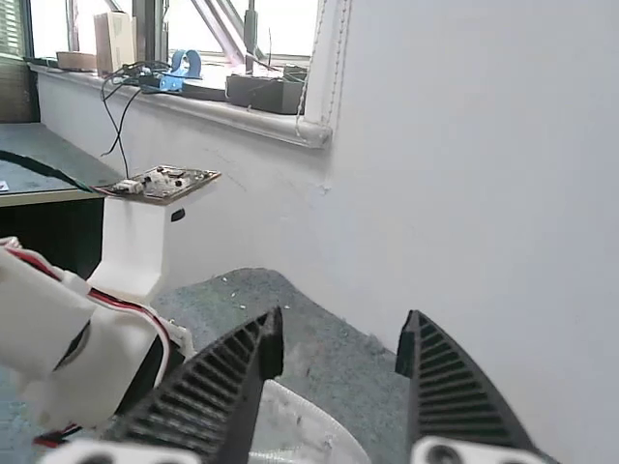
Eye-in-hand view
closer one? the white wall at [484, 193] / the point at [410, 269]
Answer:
The white wall at [484, 193]
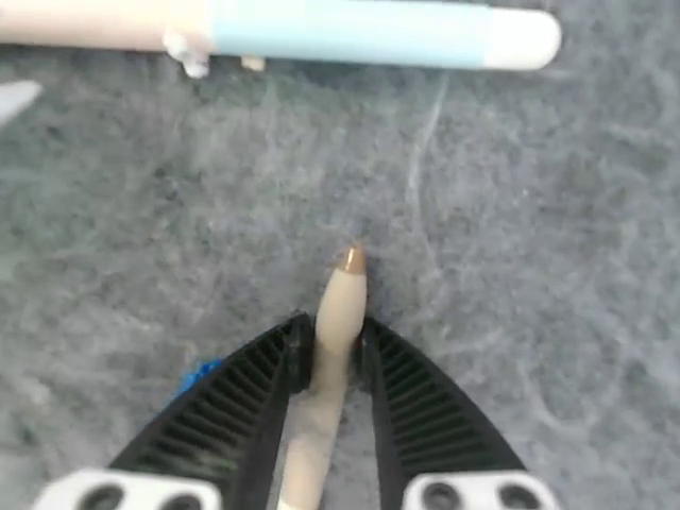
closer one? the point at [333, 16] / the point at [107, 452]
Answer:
The point at [333, 16]
